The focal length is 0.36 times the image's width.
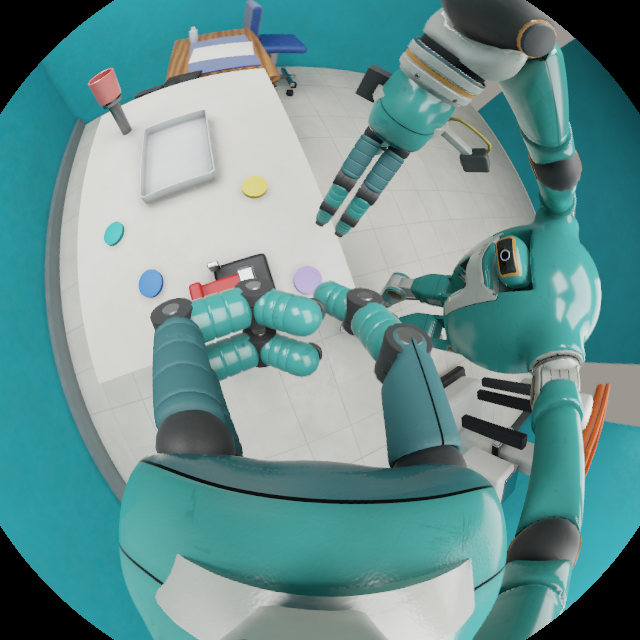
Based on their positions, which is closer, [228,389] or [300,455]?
[228,389]

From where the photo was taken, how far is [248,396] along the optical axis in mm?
1233

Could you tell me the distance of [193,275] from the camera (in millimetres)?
333

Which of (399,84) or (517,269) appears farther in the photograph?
(517,269)

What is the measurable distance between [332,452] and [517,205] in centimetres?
394.8

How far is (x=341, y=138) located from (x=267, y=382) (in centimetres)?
193.4

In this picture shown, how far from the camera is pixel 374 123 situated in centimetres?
12.1

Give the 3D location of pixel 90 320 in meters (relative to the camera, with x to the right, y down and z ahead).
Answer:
(-0.426, 0.001, 0.273)

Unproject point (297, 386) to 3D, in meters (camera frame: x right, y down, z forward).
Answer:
(-0.133, 0.392, 1.309)

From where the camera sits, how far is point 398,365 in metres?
0.073

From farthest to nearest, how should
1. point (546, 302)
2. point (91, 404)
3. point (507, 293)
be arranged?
1. point (91, 404)
2. point (507, 293)
3. point (546, 302)

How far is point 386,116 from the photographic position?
11.0cm

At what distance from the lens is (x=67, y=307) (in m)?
0.902

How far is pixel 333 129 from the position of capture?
1.465 m

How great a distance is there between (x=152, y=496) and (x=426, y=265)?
183.7 centimetres

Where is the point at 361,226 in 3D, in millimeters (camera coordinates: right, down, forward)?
(284, -640, 1465)

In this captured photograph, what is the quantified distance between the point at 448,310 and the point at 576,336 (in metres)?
0.366

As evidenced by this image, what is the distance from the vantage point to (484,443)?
103.2 centimetres

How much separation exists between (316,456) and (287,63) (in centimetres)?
372.2

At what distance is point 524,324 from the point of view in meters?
0.327

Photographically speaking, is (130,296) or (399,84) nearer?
(399,84)

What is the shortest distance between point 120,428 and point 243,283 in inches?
68.12

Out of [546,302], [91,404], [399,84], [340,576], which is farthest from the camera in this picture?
[91,404]
